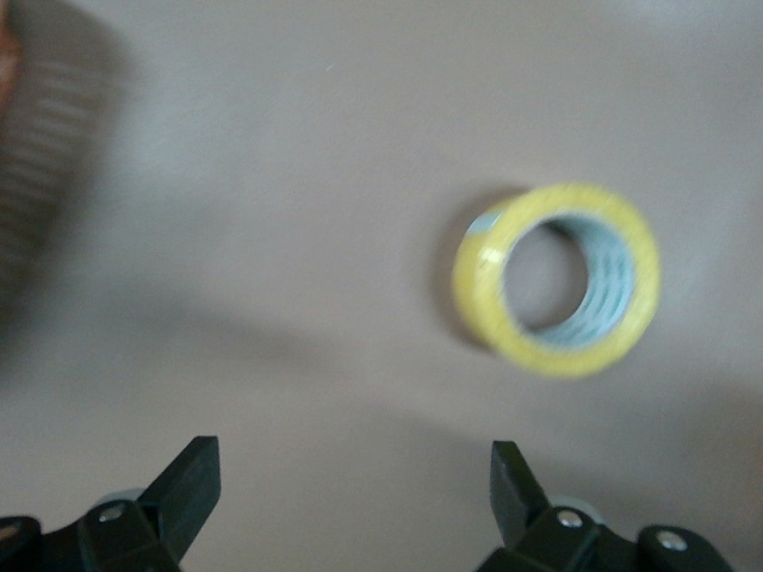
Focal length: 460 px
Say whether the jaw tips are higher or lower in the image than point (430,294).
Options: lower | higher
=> lower
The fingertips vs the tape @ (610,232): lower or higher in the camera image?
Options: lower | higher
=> lower
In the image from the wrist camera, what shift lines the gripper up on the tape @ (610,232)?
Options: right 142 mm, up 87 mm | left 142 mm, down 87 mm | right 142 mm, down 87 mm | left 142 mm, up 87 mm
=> right 142 mm, up 87 mm
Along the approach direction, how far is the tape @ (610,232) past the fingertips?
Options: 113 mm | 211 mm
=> 113 mm
